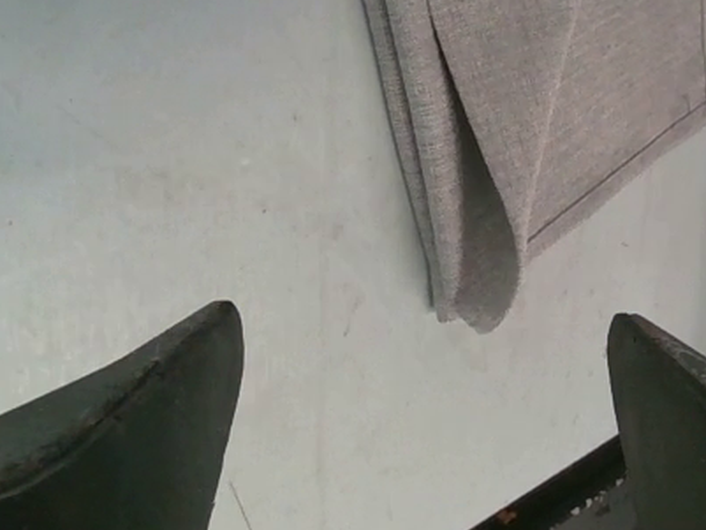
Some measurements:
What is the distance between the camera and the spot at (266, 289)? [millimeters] Approx. 236 millimetres
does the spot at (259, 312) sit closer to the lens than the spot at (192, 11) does No
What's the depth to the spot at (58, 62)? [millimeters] Approx. 182 millimetres
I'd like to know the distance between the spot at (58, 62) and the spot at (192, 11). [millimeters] Approx. 38 millimetres
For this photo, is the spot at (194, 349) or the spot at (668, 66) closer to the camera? The spot at (194, 349)
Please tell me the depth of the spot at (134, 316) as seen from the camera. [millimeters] Approx. 209 millimetres
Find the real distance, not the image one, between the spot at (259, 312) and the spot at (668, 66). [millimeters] Approx. 267 millimetres
